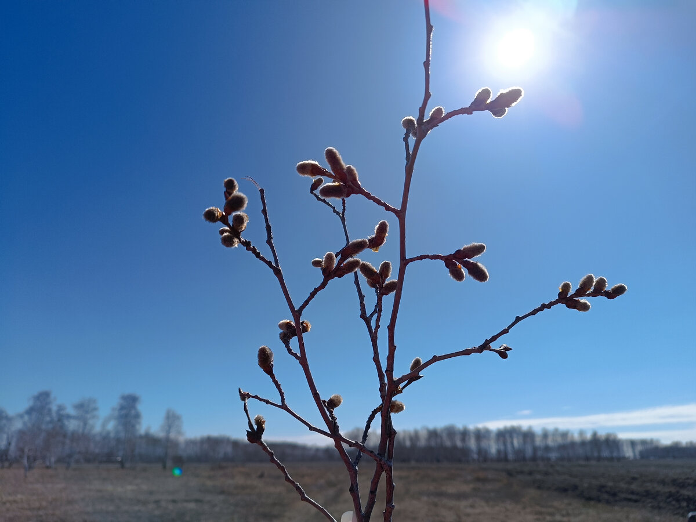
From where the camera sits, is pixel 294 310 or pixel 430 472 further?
pixel 430 472

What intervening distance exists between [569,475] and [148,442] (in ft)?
189

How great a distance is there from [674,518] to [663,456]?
6.55 metres

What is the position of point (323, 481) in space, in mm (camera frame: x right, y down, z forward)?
(-1640, 15033, 28359)

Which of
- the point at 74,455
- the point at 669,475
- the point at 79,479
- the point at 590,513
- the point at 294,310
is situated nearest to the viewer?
the point at 294,310

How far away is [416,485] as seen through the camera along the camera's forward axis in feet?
94.3

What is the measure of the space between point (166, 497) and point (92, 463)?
4217 centimetres

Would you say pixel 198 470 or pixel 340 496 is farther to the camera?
pixel 198 470

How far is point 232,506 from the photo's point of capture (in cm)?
2264

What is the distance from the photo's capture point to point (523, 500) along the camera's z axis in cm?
2384

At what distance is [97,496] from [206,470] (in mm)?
19956

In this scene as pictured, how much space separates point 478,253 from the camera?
2.58 ft

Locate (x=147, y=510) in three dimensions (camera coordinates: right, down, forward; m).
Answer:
(-9.44, 11.73, 19.56)

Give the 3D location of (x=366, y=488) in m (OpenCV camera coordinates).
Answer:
(1.30, 16.15, 29.53)

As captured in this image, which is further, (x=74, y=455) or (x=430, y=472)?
(x=74, y=455)

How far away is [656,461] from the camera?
68.3 feet

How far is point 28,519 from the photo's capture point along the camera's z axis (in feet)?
53.0

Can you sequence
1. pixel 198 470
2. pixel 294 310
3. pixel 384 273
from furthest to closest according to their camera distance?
pixel 198 470 > pixel 384 273 > pixel 294 310

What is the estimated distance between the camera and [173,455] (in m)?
59.7

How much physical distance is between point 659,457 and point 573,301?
25.5 meters

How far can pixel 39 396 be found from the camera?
2164 inches

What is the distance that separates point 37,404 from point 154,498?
44.1 metres

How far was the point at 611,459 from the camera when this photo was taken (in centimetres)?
3797
